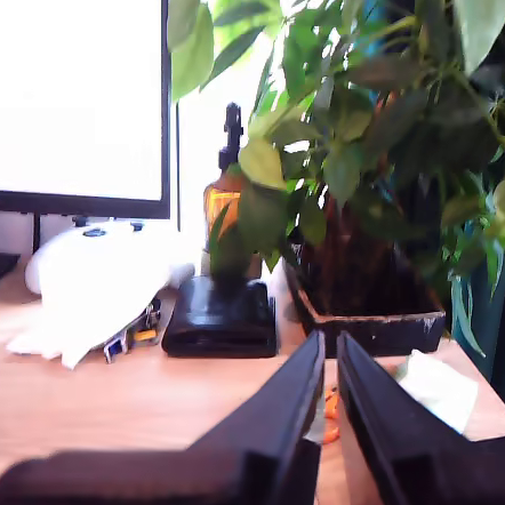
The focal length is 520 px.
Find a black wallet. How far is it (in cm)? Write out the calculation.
Position in the image: (224, 318)
Edges: (171, 317), (274, 317)
Size in the image = 274 - 171 = 103 px
Real size ≈ 8.7 cm
Distance = focal length · real size / size in the image = 520 · 8.7 / 103 = 43.9 cm
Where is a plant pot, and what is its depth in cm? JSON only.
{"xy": [384, 335], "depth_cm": 43.8}
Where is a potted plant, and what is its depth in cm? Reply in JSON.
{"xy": [419, 106], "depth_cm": 37.0}
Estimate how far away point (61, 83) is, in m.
0.382
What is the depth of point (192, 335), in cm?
42.5
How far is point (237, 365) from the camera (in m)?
0.423
